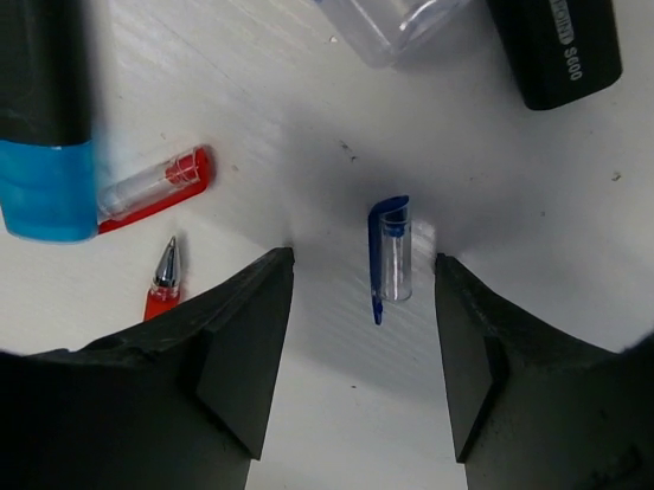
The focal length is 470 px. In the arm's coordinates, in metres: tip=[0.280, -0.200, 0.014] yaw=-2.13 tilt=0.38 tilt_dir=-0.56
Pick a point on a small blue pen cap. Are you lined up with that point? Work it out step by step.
Small blue pen cap: pixel (391, 259)
Spot straight below the gripper: (360, 259)
Offset right in the image: about 0.010 m
Offset up in the image: about 0.001 m
Image right, in the arm's axes = (cos(yaw), sin(yaw)) = (cos(-2.13), sin(-2.13)) = (-0.531, -0.848)
Image up, in the arm's axes = (-sin(yaw), cos(yaw)) = (0.848, -0.531)
Move = offset right * image right + offset up * image up = 0.010 * (-0.531, -0.848) + 0.001 * (0.848, -0.531) = (-0.004, -0.009) m
Goal = tip + move = (0.280, -0.200) + (-0.004, -0.009) = (0.276, -0.209) m
Distance to move = sqrt((-0.004)^2 + (-0.009)^2) = 0.010 m
Lined up (within 0.02 m)? 0.010 < 0.02, so yes
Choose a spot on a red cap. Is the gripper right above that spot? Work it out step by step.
Red cap: pixel (154, 185)
Spot straight below the gripper: (360, 259)
Offset right in the image: about -0.061 m
Offset up in the image: about 0.026 m
Image right, in the arm's axes = (cos(yaw), sin(yaw)) = (cos(-2.13), sin(-2.13)) = (-0.531, -0.848)
Image up, in the arm's axes = (-sin(yaw), cos(yaw)) = (0.848, -0.531)
Move = offset right * image right + offset up * image up = -0.061 * (-0.531, -0.848) + 0.026 * (0.848, -0.531) = (0.054, 0.038) m
Goal = tip + move = (0.280, -0.200) + (0.054, 0.038) = (0.334, -0.162) m
Distance to move = sqrt(0.054^2 + 0.038^2) = 0.066 m
Lined up (within 0.02 m)? 0.066 >= 0.02, so no
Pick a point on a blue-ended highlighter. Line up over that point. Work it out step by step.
Blue-ended highlighter: pixel (47, 77)
Spot straight below the gripper: (360, 259)
Offset right in the image: about -0.075 m
Offset up in the image: about 0.061 m
Image right, in the arm's axes = (cos(yaw), sin(yaw)) = (cos(-2.13), sin(-2.13)) = (-0.531, -0.848)
Image up, in the arm's axes = (-sin(yaw), cos(yaw)) = (0.848, -0.531)
Move = offset right * image right + offset up * image up = -0.075 * (-0.531, -0.848) + 0.061 * (0.848, -0.531) = (0.092, 0.031) m
Goal = tip + move = (0.280, -0.200) + (0.092, 0.031) = (0.372, -0.169) m
Distance to move = sqrt(0.092^2 + 0.031^2) = 0.097 m
Already lined up (within 0.02 m)? 0.097 >= 0.02, so no
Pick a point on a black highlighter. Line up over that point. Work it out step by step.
Black highlighter: pixel (552, 5)
Spot straight below the gripper: (360, 259)
Offset right in the image: about 0.045 m
Offset up in the image: about 0.078 m
Image right, in the arm's axes = (cos(yaw), sin(yaw)) = (cos(-2.13), sin(-2.13)) = (-0.531, -0.848)
Image up, in the arm's axes = (-sin(yaw), cos(yaw)) = (0.848, -0.531)
Move = offset right * image right + offset up * image up = 0.045 * (-0.531, -0.848) + 0.078 * (0.848, -0.531) = (0.042, -0.080) m
Goal = tip + move = (0.280, -0.200) + (0.042, -0.080) = (0.322, -0.280) m
Distance to move = sqrt(0.042^2 + (-0.080)^2) = 0.090 m
Already lined up (within 0.02 m)? 0.090 >= 0.02, so no
